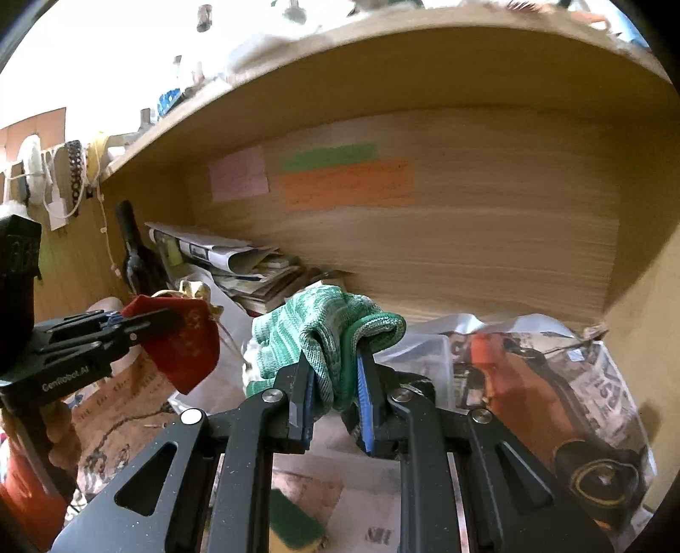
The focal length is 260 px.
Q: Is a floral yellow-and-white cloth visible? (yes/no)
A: no
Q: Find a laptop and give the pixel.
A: not in the image
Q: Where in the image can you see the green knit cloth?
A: (x=331, y=332)
